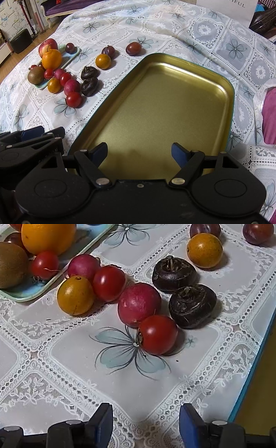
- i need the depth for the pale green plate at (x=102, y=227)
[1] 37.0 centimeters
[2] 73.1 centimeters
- [1] 37.0 centimeters
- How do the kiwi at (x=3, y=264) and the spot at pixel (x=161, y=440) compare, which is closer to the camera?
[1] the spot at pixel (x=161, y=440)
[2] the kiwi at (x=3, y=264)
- [1] the spot at pixel (x=161, y=440)
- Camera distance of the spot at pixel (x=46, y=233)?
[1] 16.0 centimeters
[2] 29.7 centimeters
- [2] 29.7 centimeters
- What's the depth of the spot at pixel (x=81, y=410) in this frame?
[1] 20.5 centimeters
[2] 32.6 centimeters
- [1] 20.5 centimeters
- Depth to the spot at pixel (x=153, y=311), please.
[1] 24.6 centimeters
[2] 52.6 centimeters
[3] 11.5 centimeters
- [1] 24.6 centimeters
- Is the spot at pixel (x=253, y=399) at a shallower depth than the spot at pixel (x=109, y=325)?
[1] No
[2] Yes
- [2] Yes
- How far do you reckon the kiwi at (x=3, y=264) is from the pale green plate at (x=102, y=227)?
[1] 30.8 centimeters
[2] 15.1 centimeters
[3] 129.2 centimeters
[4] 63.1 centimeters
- [2] 15.1 centimeters
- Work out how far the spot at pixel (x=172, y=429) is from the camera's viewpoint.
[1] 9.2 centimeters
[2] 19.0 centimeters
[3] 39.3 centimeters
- [2] 19.0 centimeters
